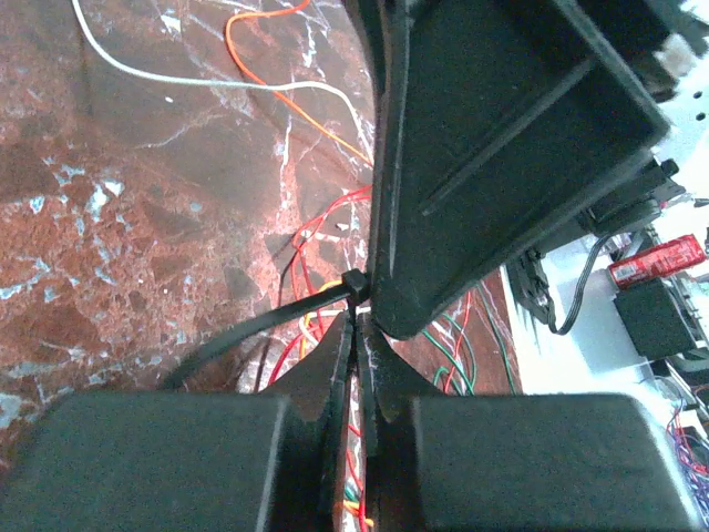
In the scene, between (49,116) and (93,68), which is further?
(93,68)

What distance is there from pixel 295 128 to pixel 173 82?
0.239 feet

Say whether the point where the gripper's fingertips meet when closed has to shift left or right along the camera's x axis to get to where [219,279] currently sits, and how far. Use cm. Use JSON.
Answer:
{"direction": "left", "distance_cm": 4.6}

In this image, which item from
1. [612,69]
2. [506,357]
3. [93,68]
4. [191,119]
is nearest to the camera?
[612,69]

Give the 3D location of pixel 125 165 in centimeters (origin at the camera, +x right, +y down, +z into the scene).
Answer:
(-8.3, -3.7, 15.6)

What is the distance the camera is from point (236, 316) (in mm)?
163

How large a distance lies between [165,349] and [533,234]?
4.49 inches

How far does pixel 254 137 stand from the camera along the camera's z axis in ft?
0.709

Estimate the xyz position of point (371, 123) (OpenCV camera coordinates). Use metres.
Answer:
(0.012, -0.108, 0.324)

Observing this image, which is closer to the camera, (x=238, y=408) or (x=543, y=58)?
(x=238, y=408)

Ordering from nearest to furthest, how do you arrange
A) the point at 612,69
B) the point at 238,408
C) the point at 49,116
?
the point at 238,408 → the point at 612,69 → the point at 49,116

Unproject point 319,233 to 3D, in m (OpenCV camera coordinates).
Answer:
(-0.019, -0.018, 0.222)

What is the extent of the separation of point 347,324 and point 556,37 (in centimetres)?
9.0

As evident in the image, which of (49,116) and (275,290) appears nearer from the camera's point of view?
(49,116)

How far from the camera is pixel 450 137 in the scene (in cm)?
10.5

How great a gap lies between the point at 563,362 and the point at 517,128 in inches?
14.54

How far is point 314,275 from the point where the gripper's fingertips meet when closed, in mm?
59

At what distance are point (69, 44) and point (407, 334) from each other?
0.163 m

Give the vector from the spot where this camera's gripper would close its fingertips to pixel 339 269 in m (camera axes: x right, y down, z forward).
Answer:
(-0.002, -0.017, 0.072)

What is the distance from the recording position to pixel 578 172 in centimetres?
10.0

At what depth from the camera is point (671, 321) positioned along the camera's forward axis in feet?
2.135

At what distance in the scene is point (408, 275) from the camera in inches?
4.38

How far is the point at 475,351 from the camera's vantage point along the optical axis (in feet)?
0.957

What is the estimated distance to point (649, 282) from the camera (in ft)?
2.242

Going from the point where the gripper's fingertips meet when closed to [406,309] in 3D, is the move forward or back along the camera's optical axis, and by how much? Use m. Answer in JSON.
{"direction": "back", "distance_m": 0.037}

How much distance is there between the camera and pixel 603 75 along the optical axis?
3.50 inches
